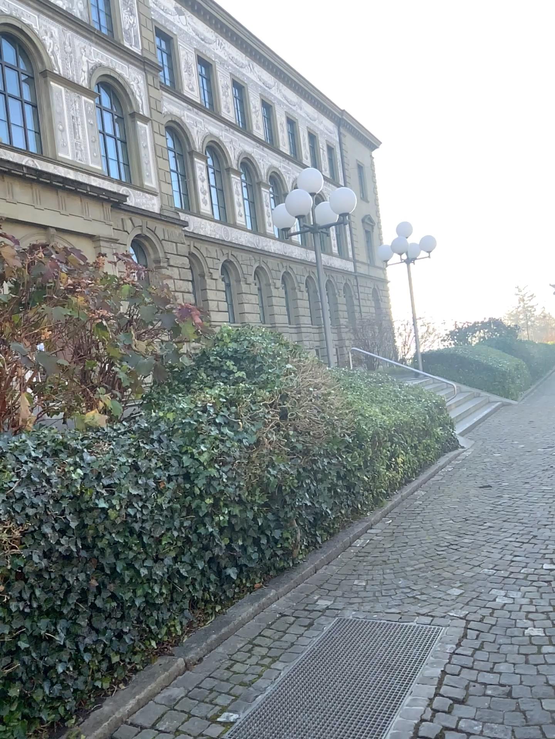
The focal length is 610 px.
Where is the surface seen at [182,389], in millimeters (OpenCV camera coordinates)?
(-702, 211, 4578)

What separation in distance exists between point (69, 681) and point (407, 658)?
1630 mm

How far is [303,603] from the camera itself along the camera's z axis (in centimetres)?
394

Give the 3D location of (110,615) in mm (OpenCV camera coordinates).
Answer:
(-837, 1277, 3086)

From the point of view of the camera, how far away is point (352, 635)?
3.42 meters

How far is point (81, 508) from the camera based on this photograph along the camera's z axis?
306cm

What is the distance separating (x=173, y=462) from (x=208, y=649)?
108cm

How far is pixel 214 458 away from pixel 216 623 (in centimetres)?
104

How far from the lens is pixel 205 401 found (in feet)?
13.9

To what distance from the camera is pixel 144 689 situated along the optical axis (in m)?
2.98

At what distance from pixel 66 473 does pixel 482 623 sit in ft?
7.85

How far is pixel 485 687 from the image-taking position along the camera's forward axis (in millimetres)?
2777

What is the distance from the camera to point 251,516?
4.42 meters

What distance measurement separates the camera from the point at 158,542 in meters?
3.42

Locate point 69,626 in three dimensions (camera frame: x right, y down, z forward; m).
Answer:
(-0.96, 1.23, 2.84)

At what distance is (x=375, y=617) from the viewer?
143 inches
